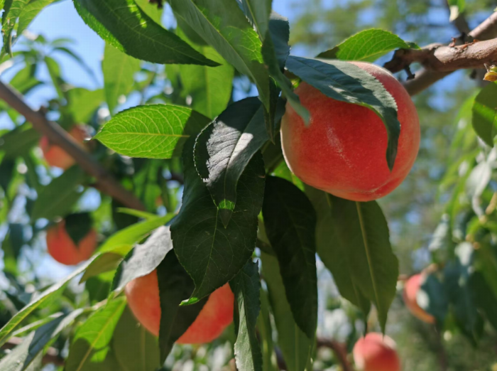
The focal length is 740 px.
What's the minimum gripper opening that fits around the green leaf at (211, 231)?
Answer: Approximately 0.041 m
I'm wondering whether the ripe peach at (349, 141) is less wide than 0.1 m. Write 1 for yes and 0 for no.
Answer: 1
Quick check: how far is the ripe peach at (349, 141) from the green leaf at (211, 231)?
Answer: Approximately 0.085 m
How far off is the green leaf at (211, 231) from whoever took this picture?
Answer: Approximately 0.374 m
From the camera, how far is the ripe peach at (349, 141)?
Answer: Approximately 0.381 m
